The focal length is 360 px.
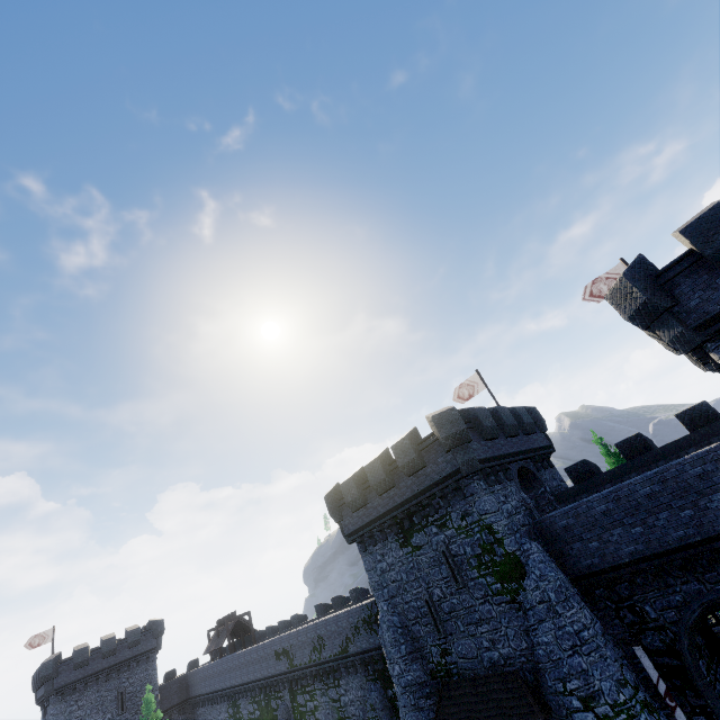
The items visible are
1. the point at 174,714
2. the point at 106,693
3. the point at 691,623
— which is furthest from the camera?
the point at 174,714

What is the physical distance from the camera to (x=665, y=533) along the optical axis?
1409cm

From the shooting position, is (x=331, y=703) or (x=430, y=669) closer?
(x=430, y=669)

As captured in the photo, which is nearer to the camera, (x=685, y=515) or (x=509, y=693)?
(x=685, y=515)

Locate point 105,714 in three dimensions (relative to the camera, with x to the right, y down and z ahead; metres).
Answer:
(-27.65, 38.51, 39.06)

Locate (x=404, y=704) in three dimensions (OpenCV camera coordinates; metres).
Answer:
(2.22, 17.20, 17.95)

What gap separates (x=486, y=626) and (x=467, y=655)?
1951 millimetres

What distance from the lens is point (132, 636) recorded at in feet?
142

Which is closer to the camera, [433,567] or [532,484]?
[433,567]

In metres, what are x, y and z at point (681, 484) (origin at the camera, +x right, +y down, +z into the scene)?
(12.38, 4.79, 13.88)

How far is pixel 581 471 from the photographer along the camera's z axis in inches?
789

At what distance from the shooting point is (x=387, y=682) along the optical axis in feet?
77.5

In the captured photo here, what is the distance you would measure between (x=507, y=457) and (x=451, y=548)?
561 cm

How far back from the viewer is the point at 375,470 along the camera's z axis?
20.4m

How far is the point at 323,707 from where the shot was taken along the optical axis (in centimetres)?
2789

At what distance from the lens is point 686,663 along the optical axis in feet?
44.5

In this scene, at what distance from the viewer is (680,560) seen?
45.3 feet

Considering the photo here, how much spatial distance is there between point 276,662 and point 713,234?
41.5 m

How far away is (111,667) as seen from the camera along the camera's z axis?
4122 centimetres

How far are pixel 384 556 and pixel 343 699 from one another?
14931 mm

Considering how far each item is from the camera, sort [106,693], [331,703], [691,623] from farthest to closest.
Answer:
[106,693] → [331,703] → [691,623]

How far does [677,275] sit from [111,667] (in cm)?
6182

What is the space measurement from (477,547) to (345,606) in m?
21.3
